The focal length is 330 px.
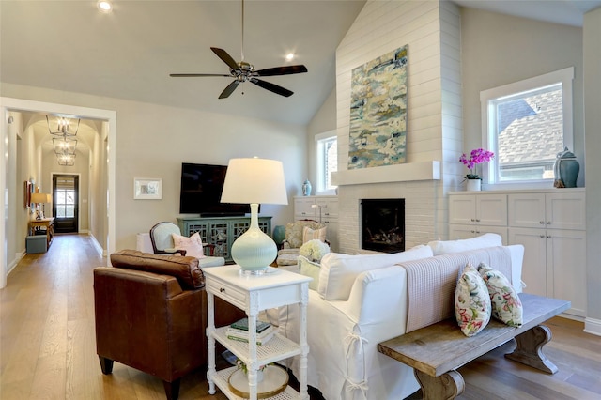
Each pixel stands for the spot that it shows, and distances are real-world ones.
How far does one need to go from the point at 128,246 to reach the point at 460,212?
525 cm

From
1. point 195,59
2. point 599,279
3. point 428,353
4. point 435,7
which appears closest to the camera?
point 428,353

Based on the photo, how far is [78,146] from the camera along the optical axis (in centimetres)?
1222

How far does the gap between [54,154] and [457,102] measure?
48.8 ft

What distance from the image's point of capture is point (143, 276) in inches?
84.5

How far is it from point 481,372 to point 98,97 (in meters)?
6.24

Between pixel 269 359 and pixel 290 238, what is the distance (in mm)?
4315

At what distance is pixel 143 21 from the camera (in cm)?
453

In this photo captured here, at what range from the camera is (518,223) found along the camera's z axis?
3.73m

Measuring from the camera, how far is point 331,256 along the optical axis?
6.91 ft

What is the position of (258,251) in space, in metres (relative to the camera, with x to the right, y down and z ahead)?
(-0.26, 0.32, 2.01)

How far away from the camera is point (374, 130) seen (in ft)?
17.2

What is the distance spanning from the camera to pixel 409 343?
6.07 feet

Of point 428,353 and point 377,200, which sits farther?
point 377,200

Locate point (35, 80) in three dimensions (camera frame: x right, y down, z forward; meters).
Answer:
(-3.91, -1.76, 4.82)

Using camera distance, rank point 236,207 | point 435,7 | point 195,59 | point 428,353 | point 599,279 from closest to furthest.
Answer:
1. point 428,353
2. point 599,279
3. point 435,7
4. point 195,59
5. point 236,207

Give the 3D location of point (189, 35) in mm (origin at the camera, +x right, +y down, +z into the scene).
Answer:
(-1670, -2473, 4902)

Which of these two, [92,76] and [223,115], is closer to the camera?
[92,76]

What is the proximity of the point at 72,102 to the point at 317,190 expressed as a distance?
4.79 meters

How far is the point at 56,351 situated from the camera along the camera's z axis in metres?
2.77

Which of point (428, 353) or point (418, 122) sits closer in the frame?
point (428, 353)

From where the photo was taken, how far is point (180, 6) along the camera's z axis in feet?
14.7

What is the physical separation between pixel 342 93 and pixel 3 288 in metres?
6.10
